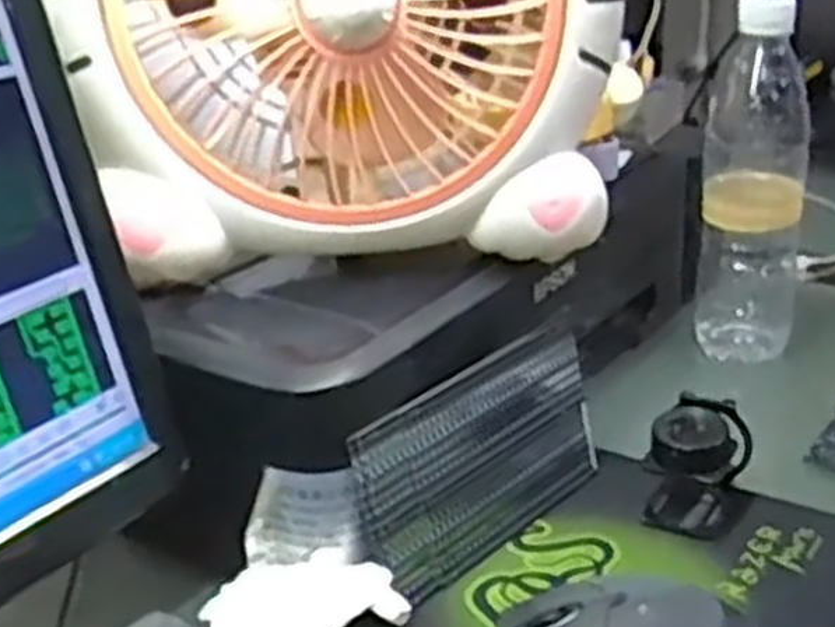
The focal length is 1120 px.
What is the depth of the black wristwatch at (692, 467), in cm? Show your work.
Endpoints: (696, 395), (696, 539)
Real size ~ 7.5 cm
Size in the image = 539 - 395 = 144 px
Distance from the camera = focal length * real size / size in the image = 1120 * 7.5 / 144 = 58.3 cm
